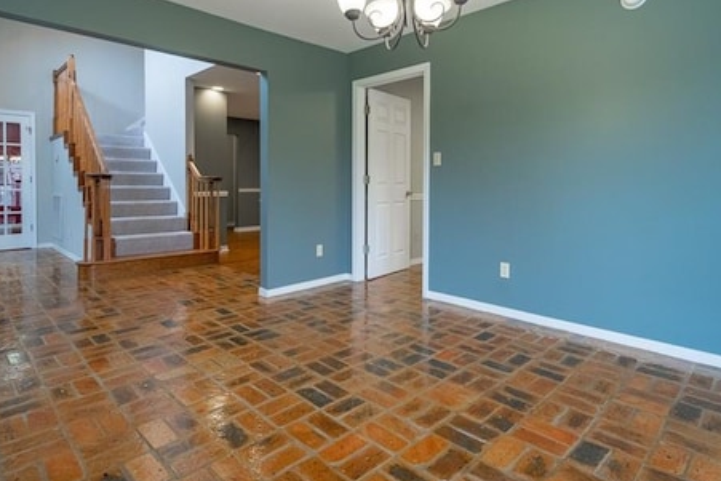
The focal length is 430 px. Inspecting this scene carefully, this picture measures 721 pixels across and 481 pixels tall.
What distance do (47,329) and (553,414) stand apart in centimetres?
330

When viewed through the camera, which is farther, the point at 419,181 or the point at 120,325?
the point at 419,181

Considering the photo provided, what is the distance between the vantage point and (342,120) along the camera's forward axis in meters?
4.49

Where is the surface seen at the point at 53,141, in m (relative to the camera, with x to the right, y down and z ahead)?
(-4.87, -1.59, 6.39)

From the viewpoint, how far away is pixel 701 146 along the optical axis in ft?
8.53

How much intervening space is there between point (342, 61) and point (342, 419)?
3.67 meters

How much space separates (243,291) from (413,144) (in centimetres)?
284

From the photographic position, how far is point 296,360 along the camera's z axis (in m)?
2.64

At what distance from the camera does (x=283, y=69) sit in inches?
155

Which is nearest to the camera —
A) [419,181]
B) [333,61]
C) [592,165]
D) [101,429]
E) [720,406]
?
[101,429]

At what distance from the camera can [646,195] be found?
9.25 feet

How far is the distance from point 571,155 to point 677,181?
63 cm

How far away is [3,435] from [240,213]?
7.86m

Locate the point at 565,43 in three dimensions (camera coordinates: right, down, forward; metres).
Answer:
(1.46, -1.42, 3.01)

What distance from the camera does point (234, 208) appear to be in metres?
9.36

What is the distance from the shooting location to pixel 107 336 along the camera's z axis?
2944 millimetres

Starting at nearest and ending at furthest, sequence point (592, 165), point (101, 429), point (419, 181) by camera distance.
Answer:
point (101, 429) → point (592, 165) → point (419, 181)

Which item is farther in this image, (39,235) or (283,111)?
(39,235)

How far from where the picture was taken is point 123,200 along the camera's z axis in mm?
5792

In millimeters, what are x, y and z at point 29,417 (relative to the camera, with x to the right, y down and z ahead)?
(-1519, 804, 1947)

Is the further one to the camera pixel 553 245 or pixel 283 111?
pixel 283 111

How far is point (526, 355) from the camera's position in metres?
2.80

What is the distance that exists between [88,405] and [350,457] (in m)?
1.31
